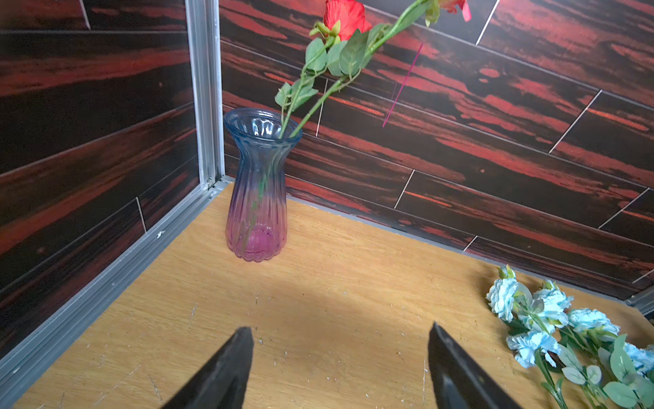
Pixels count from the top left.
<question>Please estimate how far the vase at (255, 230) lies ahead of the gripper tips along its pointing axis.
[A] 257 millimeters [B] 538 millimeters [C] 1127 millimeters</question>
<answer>A</answer>
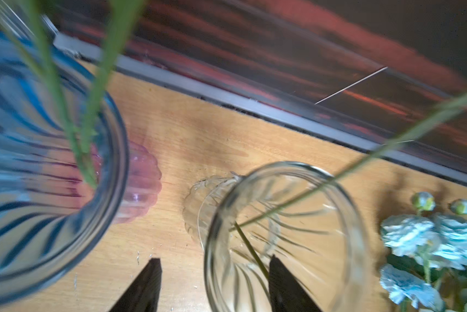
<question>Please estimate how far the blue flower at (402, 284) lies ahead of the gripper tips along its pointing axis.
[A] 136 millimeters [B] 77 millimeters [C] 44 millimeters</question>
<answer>A</answer>
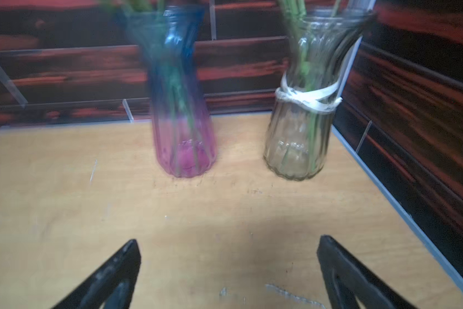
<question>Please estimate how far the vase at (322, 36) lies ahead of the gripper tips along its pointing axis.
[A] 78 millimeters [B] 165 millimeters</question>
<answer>B</answer>
